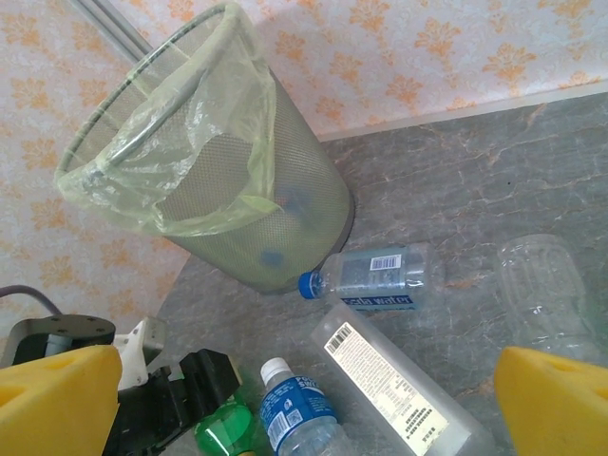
Operator: Which direction and how far sideways to align the fingertips with the blue-labelled bottle at (395, 277), in inches? Answer in JSON. Positive means right.
Robot: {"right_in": 3.3}
Operator: How do I get my jaws over to the green bottle at (224, 432)? Need all three directions. (Unit: inches) Answer in JSON. Count right and up and forward as positive.
Robot: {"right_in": -3.4, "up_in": -11.2, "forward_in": 7.0}
Operator: if the hand moves 20 in straight ahead, does it still fall short of the blue-labelled bottle at (395, 277)
Answer in JSON.
Robot: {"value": false}
